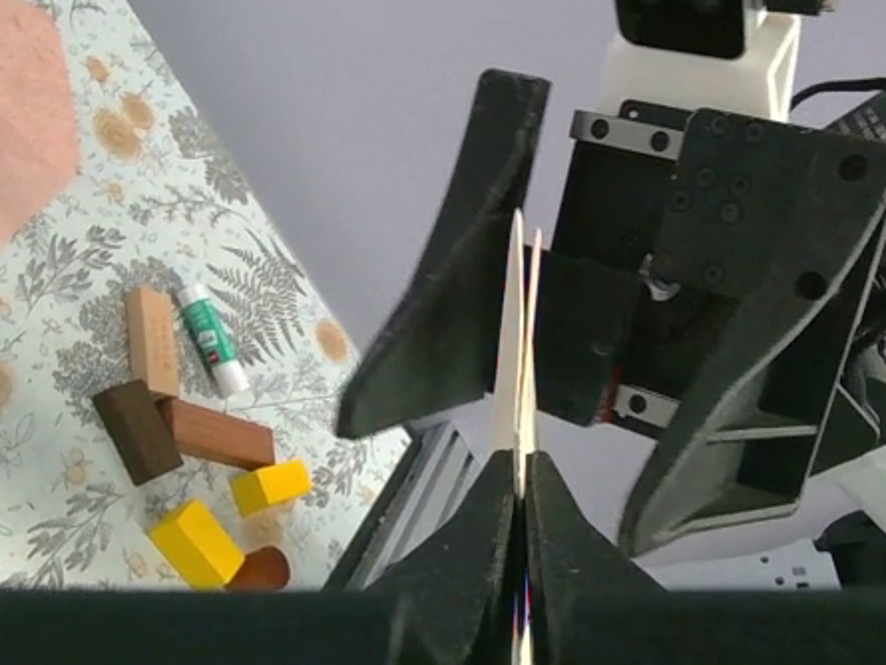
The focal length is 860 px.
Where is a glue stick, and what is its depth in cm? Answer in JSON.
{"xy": [200, 315], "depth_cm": 59.9}
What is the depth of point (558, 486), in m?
0.125
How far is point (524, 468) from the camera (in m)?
0.136
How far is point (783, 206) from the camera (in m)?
0.235
